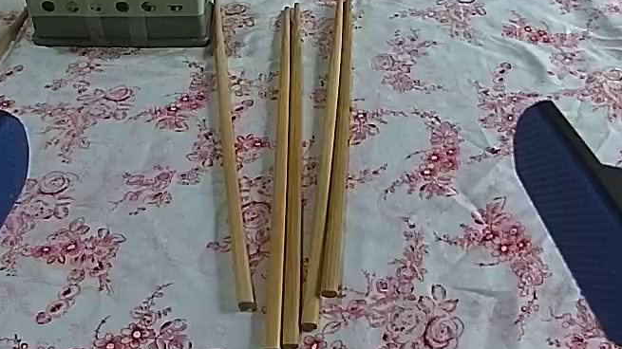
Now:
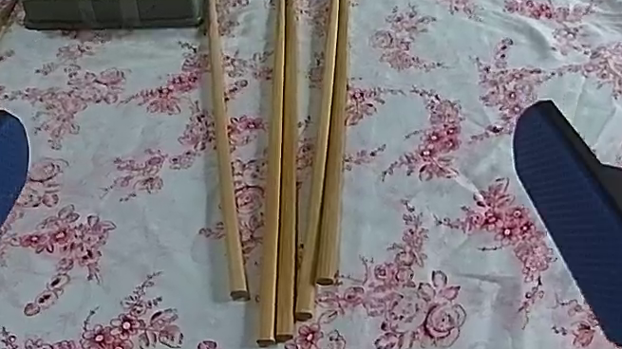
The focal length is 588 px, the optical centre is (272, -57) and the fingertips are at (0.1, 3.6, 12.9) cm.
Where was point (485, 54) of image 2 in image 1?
[484, 78]
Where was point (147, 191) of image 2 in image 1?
[156, 205]
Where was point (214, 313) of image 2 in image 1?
[221, 323]
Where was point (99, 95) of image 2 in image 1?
[108, 111]
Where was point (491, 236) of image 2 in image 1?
[488, 252]
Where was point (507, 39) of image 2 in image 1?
[506, 63]
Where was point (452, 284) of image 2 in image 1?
[451, 297]
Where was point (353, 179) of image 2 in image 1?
[355, 196]
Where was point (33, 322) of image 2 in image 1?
[45, 330]
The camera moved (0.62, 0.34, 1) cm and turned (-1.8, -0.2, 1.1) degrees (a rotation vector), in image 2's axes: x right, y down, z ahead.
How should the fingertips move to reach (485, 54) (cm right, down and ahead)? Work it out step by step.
Match in image 1: (484, 78)
Lens distortion: too large to triangulate
Depth by eye ≈ 33.8 cm
Right of the camera ≈ 13.0 cm
Down from the camera ≈ 6.8 cm
Offset = (right, down, depth) - fingertips = (13.0, 6.8, 33.8) - (0.1, 3.6, 12.9) = (12.9, 3.2, 20.9) cm
Between the fingers? no
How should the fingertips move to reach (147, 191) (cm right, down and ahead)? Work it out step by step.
Match in image 1: (156, 205)
Lens distortion: too large to triangulate
Depth by eye ≈ 25.3 cm
Right of the camera ≈ -5.8 cm
Down from the camera ≈ 11.6 cm
Offset = (right, down, depth) - fingertips = (-5.8, 11.6, 25.3) - (0.1, 3.6, 12.9) = (-5.9, 8.0, 12.4) cm
Between the fingers? no
